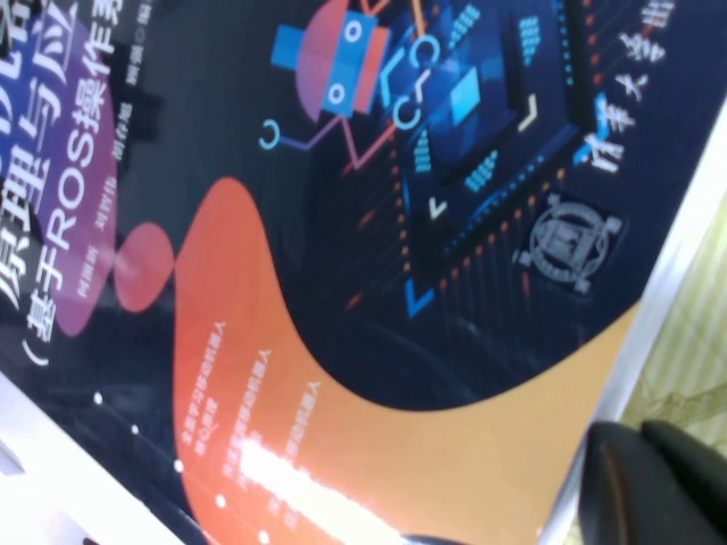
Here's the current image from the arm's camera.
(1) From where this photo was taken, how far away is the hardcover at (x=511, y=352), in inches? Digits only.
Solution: 4.9
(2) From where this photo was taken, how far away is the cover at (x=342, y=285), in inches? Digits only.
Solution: 5.7
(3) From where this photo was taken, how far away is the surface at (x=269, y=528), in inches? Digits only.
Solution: 6.3
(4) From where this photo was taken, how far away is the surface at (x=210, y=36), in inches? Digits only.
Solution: 6.4
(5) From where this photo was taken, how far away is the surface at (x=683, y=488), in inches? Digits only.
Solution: 3.7
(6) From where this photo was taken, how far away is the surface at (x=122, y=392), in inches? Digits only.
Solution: 7.6
